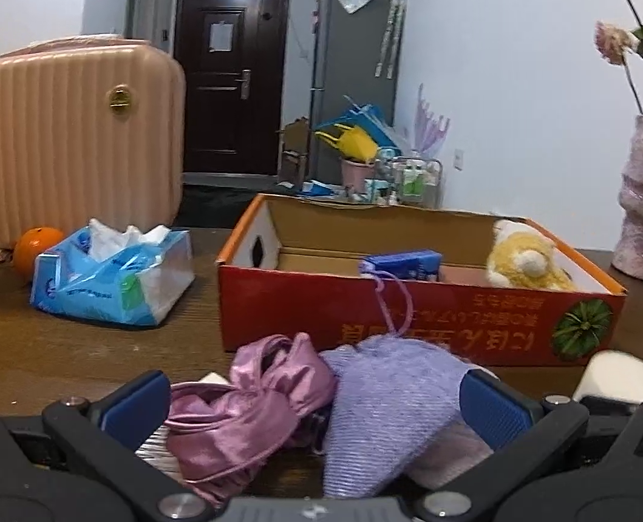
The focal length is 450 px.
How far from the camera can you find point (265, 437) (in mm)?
186

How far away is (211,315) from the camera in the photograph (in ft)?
1.258

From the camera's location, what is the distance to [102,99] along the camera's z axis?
407mm

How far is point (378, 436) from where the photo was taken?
0.186 m

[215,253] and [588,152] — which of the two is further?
[588,152]

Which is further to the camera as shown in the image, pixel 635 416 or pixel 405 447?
pixel 405 447

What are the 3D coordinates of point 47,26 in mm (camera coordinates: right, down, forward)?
(-1608, -1385, 2055)

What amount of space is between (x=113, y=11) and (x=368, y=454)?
330.8 cm

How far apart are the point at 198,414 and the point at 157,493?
0.460 ft

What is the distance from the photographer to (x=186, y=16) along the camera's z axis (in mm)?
4000

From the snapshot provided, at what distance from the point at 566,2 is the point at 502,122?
531mm

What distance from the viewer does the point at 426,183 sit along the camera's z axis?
6.638 ft

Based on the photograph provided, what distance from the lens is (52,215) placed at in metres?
0.440

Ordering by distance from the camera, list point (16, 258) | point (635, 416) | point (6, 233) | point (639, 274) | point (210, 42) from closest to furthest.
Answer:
1. point (635, 416)
2. point (16, 258)
3. point (6, 233)
4. point (639, 274)
5. point (210, 42)

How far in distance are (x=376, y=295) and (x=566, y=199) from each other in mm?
1033

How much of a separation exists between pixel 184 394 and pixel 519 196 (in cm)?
137.8

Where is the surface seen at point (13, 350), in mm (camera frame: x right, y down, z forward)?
(-240, 70, 290)

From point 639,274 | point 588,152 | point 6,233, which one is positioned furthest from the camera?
point 588,152

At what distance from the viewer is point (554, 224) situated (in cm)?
116.0

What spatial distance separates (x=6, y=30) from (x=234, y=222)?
88.10 inches

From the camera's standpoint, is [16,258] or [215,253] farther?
[215,253]

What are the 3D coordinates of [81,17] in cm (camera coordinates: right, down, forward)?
(-138.2, -140.8, 207.6)

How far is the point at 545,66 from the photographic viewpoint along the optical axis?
1.162 meters
